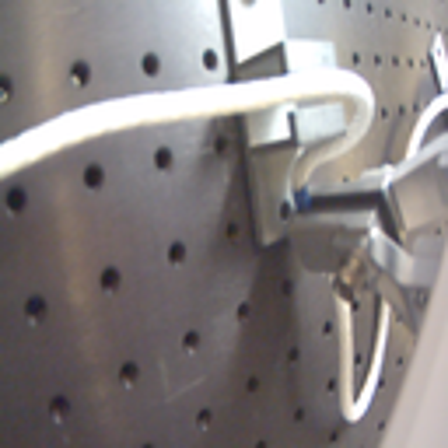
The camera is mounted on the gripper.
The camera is 11.1 cm above the tabletop.
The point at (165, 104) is 2.2 cm above the tabletop.
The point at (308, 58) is 2.8 cm above the tabletop.
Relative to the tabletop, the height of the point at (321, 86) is 4.0 cm.
